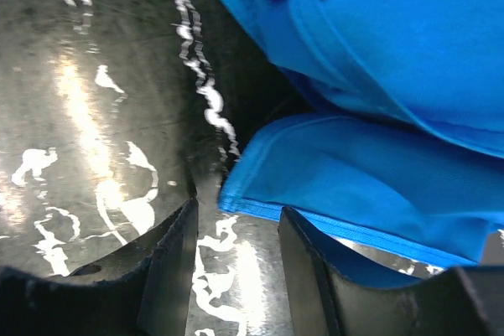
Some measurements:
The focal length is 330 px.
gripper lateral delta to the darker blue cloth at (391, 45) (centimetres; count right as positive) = 3.9
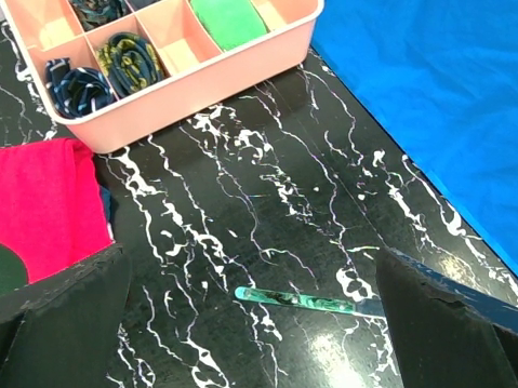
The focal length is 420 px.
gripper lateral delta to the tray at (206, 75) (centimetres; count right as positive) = -5.7
